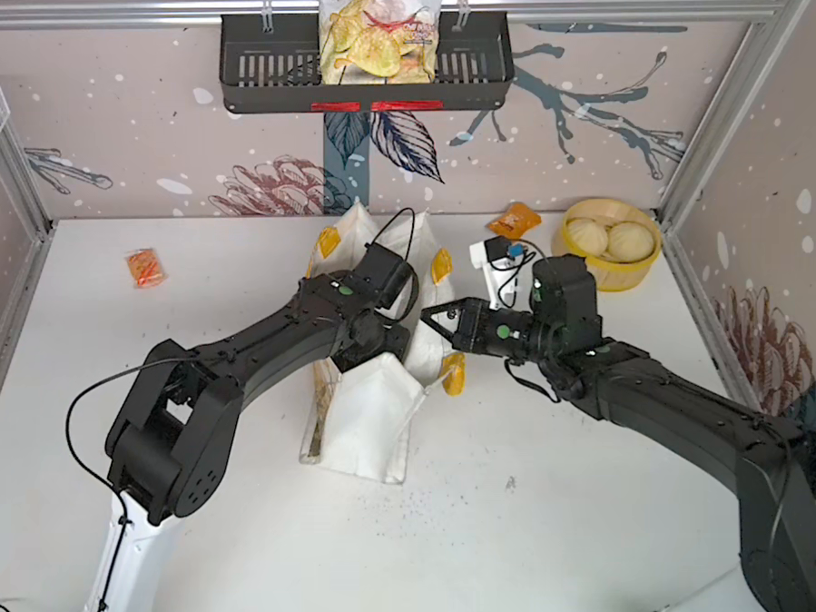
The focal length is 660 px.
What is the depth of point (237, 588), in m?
0.84
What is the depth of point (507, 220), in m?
1.20
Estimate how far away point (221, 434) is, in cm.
53.6
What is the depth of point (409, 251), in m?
0.89
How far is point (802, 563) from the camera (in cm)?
44.6
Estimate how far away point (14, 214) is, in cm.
121.3
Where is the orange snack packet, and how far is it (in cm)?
(145, 269), 113.7 cm
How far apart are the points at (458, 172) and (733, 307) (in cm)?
51.1
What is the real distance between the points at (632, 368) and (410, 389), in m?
0.24
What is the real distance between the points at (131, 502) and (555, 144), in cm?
95.5
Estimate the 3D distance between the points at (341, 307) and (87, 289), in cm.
60.4
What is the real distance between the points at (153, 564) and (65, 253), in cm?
73.7
